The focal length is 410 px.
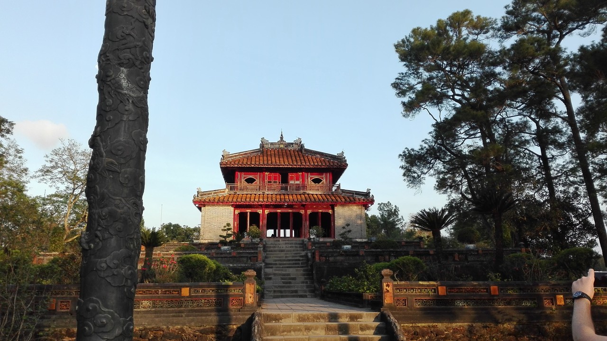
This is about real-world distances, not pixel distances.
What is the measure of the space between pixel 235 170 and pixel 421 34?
47.2ft

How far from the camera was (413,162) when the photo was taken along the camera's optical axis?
67.9ft

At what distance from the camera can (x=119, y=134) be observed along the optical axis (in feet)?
12.0

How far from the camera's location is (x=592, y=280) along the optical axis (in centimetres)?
208

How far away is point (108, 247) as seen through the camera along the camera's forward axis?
11.1ft

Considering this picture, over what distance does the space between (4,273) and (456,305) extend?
839cm

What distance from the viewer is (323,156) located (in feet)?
94.8

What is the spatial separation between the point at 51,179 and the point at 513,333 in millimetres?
24784

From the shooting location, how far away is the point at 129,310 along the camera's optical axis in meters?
3.34

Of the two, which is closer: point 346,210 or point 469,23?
point 469,23

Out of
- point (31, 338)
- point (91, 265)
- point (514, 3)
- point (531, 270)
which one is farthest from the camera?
point (514, 3)

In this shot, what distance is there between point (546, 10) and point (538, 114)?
444 cm

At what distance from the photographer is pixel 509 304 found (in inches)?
329

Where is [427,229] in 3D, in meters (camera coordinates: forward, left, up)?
(14.27, -4.36, -2.06)

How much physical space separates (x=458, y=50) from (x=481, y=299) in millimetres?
13821

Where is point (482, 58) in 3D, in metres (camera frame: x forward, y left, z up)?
(18.89, -8.27, 5.21)

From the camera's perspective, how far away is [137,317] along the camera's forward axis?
304 inches

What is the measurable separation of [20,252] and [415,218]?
1130 centimetres

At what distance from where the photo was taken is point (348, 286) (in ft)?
37.9

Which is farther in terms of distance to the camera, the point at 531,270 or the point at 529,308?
the point at 531,270

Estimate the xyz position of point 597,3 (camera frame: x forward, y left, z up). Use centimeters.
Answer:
(1348, -973, 552)

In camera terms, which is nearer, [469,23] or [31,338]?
[31,338]

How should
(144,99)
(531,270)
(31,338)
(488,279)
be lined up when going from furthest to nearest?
(488,279) → (531,270) → (31,338) → (144,99)
